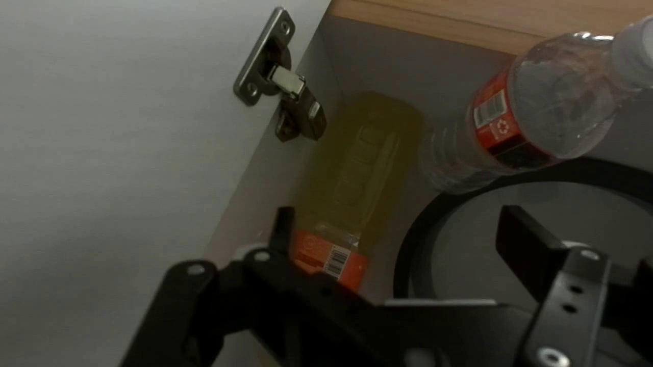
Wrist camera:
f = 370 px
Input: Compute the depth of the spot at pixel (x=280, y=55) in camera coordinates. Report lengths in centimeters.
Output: Looks like 24.5 cm.
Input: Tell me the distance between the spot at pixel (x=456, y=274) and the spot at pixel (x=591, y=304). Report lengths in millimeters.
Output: My estimate is 307 mm.
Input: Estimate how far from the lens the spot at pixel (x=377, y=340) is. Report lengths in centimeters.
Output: About 7.4 cm.
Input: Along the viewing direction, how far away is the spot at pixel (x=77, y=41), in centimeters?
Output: The depth is 14.9 cm.
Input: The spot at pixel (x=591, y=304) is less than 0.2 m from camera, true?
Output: Yep.
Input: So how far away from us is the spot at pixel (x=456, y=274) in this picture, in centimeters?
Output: Its depth is about 38.0 cm.
